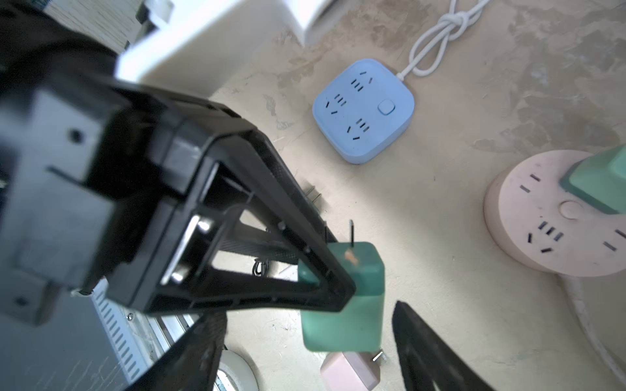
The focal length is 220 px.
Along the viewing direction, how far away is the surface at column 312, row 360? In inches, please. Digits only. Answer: 9.7
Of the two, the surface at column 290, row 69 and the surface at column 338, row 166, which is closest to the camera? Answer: surface at column 338, row 166
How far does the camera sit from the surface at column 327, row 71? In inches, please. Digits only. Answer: 12.2
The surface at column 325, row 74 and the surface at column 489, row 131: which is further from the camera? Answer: surface at column 325, row 74
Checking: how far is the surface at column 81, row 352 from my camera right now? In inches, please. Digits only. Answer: 13.3
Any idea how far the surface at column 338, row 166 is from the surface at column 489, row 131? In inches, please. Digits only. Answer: 6.5
